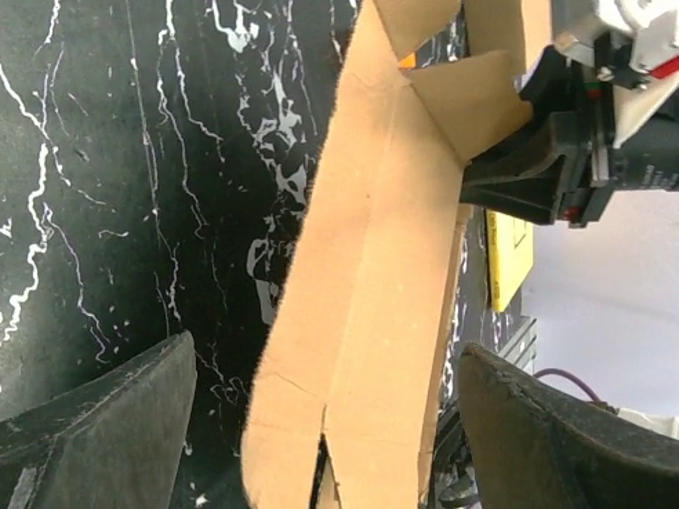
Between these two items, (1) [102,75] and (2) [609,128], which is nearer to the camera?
(1) [102,75]

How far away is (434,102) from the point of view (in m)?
0.28

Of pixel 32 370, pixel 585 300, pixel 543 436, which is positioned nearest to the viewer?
pixel 543 436

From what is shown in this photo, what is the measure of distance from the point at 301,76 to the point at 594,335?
0.64 metres

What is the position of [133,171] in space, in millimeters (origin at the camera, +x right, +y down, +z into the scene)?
(-83, -33, 218)

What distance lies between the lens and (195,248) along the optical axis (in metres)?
0.25

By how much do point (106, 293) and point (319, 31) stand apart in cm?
20.1

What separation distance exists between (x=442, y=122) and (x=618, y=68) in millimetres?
94

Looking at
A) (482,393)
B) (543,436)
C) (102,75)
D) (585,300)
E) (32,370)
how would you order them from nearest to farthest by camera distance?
(543,436), (482,393), (32,370), (102,75), (585,300)

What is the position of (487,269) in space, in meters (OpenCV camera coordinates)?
(0.168, 0.018, 0.616)

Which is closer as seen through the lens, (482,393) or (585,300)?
(482,393)

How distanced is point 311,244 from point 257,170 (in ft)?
0.33

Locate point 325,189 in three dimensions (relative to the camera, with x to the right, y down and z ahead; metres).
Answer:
(-0.005, -0.024, 0.202)

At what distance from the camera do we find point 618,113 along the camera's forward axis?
0.813 feet

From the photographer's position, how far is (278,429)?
186 mm

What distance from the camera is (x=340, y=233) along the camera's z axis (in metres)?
0.21

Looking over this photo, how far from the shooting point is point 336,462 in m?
0.21

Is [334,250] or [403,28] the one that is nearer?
[334,250]

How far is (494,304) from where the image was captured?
0.63m

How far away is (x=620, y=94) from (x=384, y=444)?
188mm

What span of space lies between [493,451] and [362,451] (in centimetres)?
12.8

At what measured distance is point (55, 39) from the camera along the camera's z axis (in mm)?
190

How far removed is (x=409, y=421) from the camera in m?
0.27
